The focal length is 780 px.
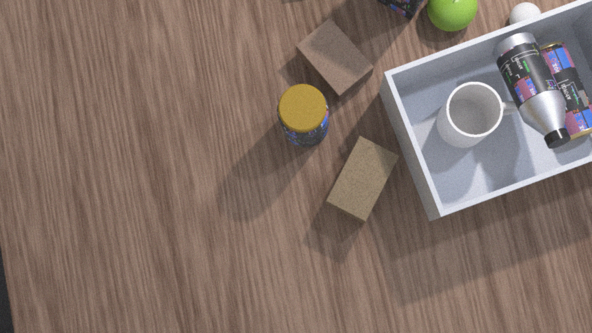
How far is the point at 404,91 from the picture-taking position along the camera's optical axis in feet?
3.702

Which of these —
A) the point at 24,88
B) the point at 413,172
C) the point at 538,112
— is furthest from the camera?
the point at 24,88

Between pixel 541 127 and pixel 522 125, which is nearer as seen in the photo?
pixel 541 127

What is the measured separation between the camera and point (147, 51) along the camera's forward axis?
1157 millimetres

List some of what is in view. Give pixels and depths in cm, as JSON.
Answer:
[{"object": "mug", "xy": [471, 114], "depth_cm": 111.6}, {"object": "bottle", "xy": [532, 87], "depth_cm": 98.9}, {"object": "box", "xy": [334, 59], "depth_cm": 109.4}]

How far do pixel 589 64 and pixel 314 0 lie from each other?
1.328ft

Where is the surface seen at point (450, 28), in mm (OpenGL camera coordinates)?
(217, 194, -1100)

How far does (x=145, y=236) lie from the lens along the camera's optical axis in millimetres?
1124

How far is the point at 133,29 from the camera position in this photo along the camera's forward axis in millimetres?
1162

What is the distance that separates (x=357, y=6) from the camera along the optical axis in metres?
1.150

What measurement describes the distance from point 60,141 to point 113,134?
0.080m

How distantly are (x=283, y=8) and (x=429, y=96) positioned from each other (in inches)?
9.88

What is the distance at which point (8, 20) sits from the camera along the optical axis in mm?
1173

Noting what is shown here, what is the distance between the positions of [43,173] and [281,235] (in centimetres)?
35.9

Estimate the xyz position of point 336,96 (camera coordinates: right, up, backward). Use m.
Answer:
(0.058, 0.099, -1.111)

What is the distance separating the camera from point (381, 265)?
1.103 m

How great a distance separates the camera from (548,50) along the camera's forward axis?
1072mm

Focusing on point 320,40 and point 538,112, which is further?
point 320,40
